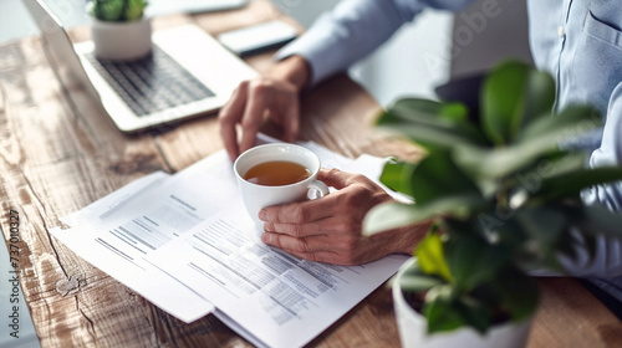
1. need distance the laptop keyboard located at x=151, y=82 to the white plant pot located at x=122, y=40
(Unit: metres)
The distance is about 0.080 metres.
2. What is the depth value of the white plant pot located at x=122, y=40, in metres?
Somewhere near 1.249 metres.
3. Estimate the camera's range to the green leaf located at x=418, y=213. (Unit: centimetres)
It's about 67.4 centimetres away.
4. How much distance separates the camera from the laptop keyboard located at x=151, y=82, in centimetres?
Somewhere near 122.2 centimetres.
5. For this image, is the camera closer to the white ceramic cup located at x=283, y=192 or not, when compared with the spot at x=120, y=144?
yes
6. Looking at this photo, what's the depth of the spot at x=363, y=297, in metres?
It's about 0.888 metres away.
